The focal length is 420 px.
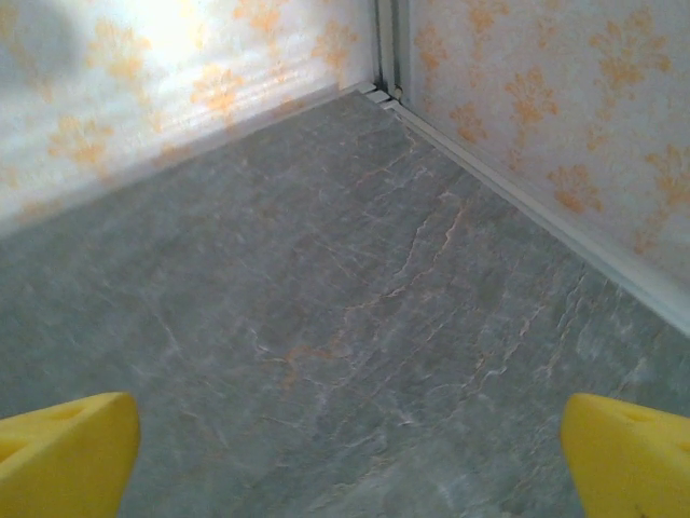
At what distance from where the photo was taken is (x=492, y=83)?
405mm

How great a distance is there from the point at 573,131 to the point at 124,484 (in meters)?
0.382

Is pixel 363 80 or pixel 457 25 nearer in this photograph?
pixel 457 25

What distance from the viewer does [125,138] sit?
425 millimetres

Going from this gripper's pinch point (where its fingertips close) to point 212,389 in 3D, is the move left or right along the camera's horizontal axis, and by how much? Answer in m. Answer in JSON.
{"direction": "left", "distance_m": 0.085}

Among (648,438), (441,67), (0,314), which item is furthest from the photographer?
(441,67)

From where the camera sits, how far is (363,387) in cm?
25.1

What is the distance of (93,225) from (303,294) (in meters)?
0.220

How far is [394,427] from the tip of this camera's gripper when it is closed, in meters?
0.155

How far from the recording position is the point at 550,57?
0.336 meters

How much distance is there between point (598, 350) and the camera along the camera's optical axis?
0.250m

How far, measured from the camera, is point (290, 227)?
0.347 meters

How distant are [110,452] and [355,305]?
0.211m

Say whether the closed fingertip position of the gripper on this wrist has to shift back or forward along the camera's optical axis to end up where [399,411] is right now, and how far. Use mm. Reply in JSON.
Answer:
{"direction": "forward", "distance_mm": 146}

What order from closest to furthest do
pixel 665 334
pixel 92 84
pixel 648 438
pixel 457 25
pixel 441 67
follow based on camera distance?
1. pixel 648 438
2. pixel 665 334
3. pixel 92 84
4. pixel 457 25
5. pixel 441 67

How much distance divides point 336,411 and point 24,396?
0.678 ft

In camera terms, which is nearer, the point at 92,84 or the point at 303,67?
the point at 92,84

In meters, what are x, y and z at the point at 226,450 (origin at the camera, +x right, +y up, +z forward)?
(-0.069, -0.110, 0.236)

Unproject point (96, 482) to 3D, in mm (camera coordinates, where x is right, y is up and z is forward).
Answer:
(-49, -44, 81)

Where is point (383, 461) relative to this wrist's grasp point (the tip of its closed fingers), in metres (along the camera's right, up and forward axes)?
(0.018, -0.074, 0.130)

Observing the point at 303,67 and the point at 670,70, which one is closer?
the point at 670,70

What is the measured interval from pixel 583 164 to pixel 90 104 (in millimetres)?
448

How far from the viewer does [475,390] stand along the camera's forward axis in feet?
0.796

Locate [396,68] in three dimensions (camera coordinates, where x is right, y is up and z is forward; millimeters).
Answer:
(56, 224, 504)

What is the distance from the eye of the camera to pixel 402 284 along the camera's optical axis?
0.297m

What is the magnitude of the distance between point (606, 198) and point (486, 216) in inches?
4.40

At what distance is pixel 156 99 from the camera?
418 mm
